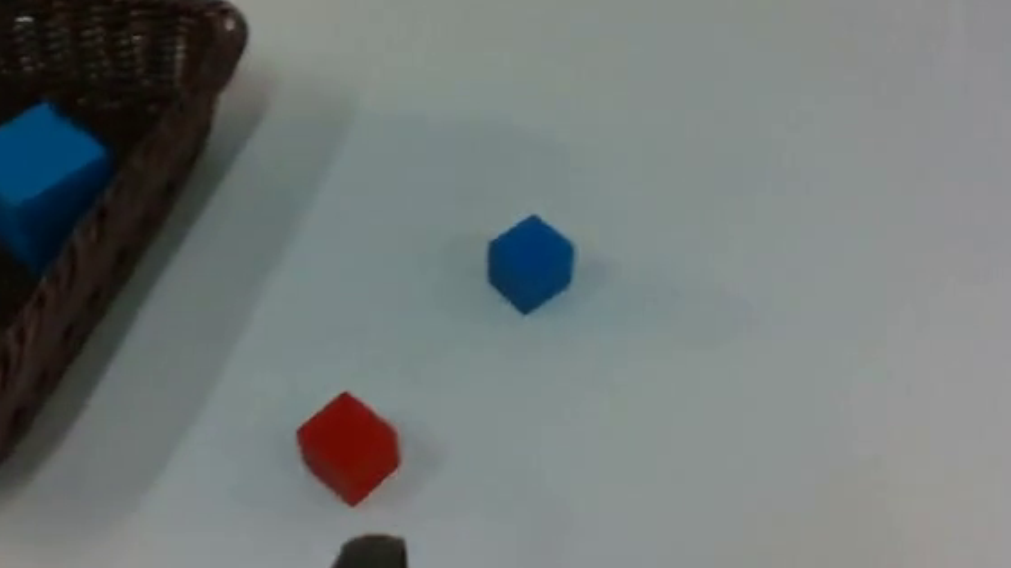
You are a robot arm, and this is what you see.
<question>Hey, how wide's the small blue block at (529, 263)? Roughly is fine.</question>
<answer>42 mm</answer>
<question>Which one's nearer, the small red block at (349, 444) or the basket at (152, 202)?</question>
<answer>the small red block</answer>
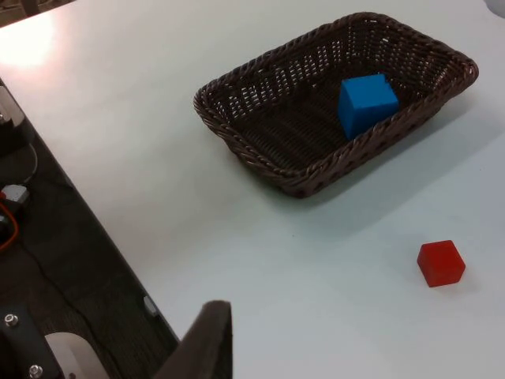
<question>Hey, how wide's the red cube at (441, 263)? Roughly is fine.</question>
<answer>38 mm</answer>
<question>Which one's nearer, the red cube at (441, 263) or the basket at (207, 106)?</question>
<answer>the red cube</answer>
